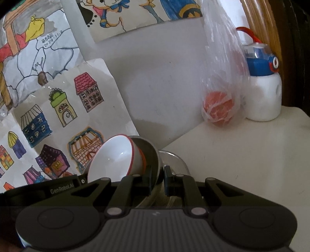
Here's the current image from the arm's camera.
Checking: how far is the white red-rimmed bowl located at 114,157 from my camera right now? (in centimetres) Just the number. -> 18.3
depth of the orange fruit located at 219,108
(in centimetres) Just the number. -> 25.4
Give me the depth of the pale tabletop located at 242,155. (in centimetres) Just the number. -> 21.1
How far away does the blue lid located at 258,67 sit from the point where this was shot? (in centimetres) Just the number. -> 18.7
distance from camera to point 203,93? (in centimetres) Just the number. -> 28.1
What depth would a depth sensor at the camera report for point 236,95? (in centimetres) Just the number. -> 22.4
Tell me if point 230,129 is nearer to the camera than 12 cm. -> No
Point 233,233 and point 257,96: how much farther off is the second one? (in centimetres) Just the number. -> 17.9
